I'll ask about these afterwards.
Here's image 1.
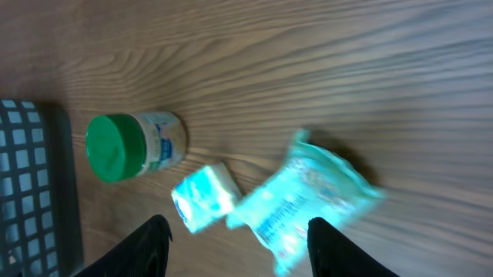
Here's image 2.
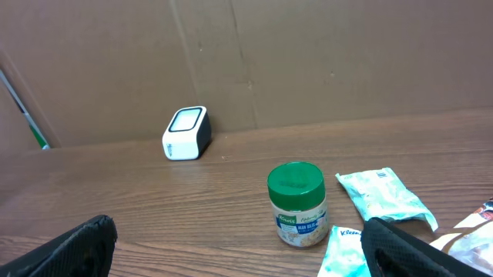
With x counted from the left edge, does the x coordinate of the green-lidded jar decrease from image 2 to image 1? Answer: Yes
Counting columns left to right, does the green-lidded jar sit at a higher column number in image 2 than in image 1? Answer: Yes
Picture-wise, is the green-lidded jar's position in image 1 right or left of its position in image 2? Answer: Left
